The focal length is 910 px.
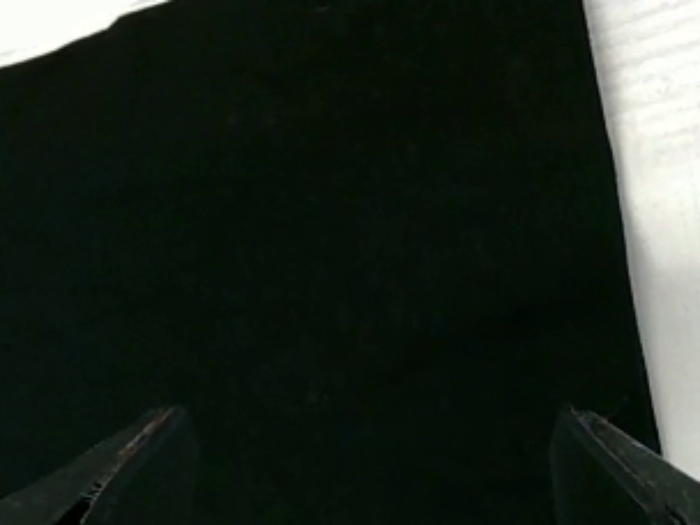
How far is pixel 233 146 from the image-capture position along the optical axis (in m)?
0.218

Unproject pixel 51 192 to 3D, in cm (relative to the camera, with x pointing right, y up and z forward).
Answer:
(-7.5, 1.7, 23.0)

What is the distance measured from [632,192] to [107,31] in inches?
5.03

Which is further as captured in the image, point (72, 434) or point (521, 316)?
point (72, 434)

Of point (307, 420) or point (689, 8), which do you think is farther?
point (307, 420)

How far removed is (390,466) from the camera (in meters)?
0.228

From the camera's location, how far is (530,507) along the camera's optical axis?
0.731 ft

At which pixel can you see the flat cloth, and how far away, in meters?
[217, 169], 0.220 meters

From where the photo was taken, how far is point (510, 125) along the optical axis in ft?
0.669

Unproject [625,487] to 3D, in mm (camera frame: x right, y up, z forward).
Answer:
(32, -26, 102)

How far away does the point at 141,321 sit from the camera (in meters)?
0.233

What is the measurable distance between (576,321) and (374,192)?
0.056 meters

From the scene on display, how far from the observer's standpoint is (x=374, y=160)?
21.2cm

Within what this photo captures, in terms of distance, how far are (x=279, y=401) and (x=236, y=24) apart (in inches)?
3.64

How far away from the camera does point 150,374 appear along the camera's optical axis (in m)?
0.236

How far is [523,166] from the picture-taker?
0.205 meters

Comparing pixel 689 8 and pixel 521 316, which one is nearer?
pixel 689 8

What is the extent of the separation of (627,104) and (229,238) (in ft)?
0.321
